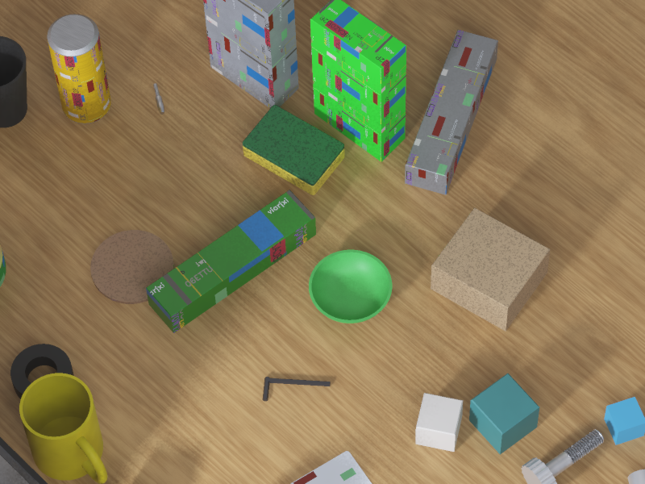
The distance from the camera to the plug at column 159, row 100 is 251 cm.
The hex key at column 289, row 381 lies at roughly 234 cm from the camera.
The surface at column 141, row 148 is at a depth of 249 cm.
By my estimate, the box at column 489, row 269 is 235 cm from the camera.
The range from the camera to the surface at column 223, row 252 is 238 cm.
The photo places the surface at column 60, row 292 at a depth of 241 cm.
